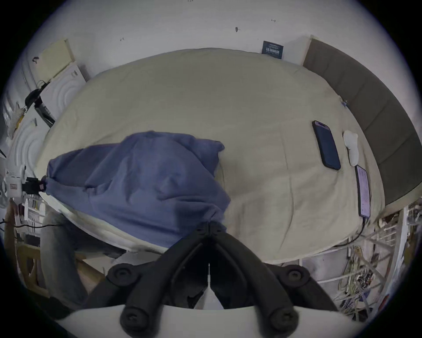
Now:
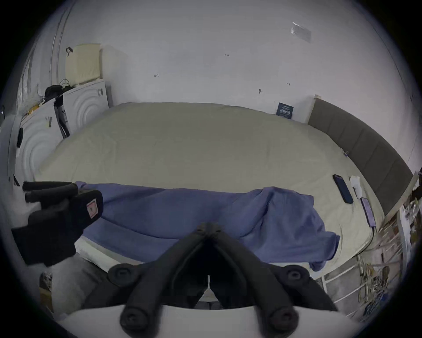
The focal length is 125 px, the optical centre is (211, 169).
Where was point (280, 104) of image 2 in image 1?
[265, 42]
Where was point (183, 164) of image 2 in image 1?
[107, 121]
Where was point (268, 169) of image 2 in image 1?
[186, 108]
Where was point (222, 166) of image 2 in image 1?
[135, 115]
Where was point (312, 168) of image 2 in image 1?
[272, 106]
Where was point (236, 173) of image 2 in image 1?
[144, 119]
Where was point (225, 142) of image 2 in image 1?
[156, 87]
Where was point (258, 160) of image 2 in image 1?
[180, 100]
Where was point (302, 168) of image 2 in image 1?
[250, 104]
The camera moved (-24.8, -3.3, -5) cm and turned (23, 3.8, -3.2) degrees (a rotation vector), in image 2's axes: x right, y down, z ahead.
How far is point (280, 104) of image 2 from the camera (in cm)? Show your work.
Same point in image 1: (265, 42)
Lens distortion: too large to triangulate
Depth by eye: about 99.3 cm
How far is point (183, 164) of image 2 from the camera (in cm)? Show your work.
Same point in image 1: (107, 121)
Lens distortion: too large to triangulate
Depth by eye: about 34.1 cm
